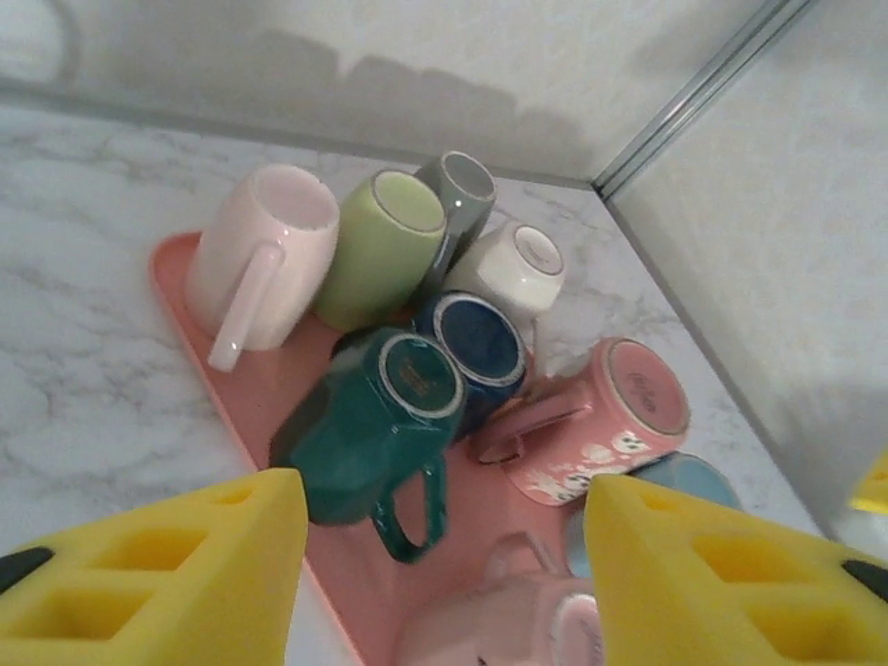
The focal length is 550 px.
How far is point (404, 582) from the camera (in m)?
0.324
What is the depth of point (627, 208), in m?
0.850
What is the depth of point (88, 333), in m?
0.308
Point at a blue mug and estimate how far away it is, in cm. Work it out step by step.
Pixel: (466, 325)
Edges: (451, 291), (496, 409)
Size in pixels = sqrt((496 - 451)^2 + (409 - 291)^2) = 126 px
True size ≈ 8.2 cm
Distance from the camera = focal length * true size / size in pixels = 550 * 8.2 / 126 = 35.8 cm
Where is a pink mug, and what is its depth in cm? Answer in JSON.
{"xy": [618, 415], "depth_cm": 33.7}
